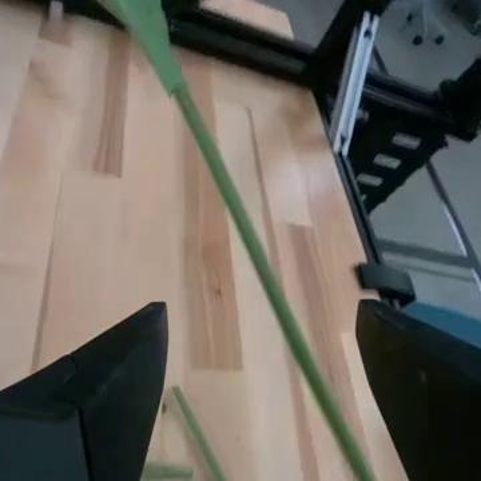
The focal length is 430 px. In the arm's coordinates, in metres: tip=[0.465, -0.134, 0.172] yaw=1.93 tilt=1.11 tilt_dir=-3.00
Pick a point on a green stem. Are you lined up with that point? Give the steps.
Green stem: pixel (348, 434)
Spot straight below the gripper: (119, 476)
Gap right in the image ≈ 0.145 m
Gap up in the image ≈ 0.035 m
Image right, in the arm's axes = (cos(yaw), sin(yaw)) = (cos(1.93), sin(1.93)) = (-0.352, 0.936)
Image up, in the arm's axes = (-sin(yaw), cos(yaw)) = (-0.936, -0.352)
Move = gap right × image right + gap up × image up = 0.145 × (-0.352, 0.936) + 0.035 × (-0.936, -0.352) = (-0.084, 0.123) m
Goal = tip + move = (0.465, -0.134) + (-0.084, 0.123) = (0.381, -0.011) m
Length of the move = √((-0.084)² + 0.123²) = 0.149 m
Lined up (within 0.02 m)? 0.149 ≥ 0.02, so no
